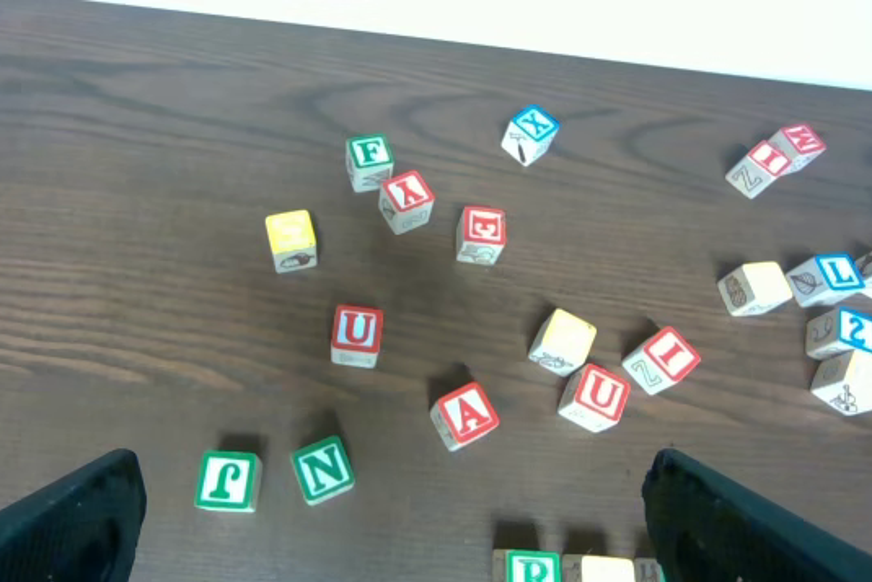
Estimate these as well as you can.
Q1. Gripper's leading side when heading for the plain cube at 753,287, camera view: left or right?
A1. right

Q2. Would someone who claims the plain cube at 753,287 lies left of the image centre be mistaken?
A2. yes

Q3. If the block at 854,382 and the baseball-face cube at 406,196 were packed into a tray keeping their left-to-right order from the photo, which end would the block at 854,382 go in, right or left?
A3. right

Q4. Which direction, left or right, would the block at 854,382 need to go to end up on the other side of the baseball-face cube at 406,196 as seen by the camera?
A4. left

